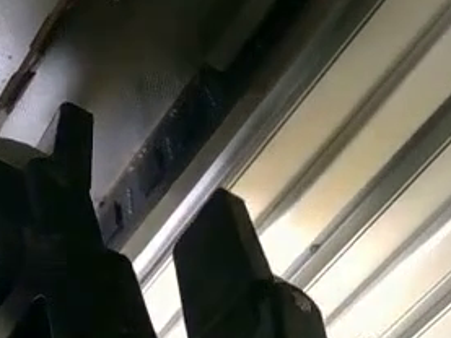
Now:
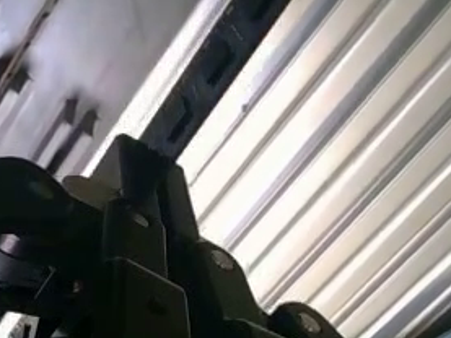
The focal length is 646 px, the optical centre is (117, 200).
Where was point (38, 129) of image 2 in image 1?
out of view
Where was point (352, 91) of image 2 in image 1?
out of view
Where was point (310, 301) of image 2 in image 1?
out of view
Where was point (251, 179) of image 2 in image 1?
out of view
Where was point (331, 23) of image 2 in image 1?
out of view
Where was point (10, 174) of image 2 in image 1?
on the gripper
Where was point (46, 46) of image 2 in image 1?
out of view
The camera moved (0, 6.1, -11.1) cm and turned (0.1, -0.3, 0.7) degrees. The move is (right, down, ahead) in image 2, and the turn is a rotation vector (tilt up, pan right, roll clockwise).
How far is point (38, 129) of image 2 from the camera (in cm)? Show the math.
In image 1: out of view, so can't triangulate
Depth ~ 29.4 cm
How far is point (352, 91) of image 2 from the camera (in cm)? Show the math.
In image 1: out of view, so can't triangulate
Depth ~ 29.3 cm
